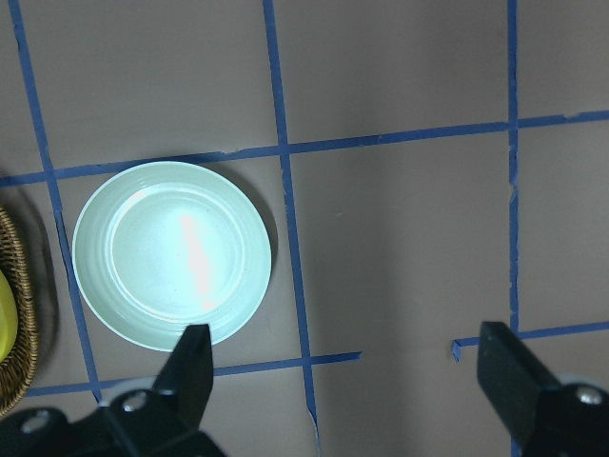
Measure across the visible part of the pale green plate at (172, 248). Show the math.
Actual size ≈ 19.7 cm
Edges: (75, 271), (268, 239)
Size in the image = √((268 - 75)² + (271 - 239)²) = 196 px
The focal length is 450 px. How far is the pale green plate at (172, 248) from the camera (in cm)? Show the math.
Distance = focal length × actual size / size in the image = 450 × 19.7 / 196 = 45.2 cm
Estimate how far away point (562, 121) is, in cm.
46.3
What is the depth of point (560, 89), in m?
0.457
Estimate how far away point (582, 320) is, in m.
0.510
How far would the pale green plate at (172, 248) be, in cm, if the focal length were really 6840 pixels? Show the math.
Distance = focal length × actual size / size in the image = 6840 × 19.7 / 196 = 687.5 cm
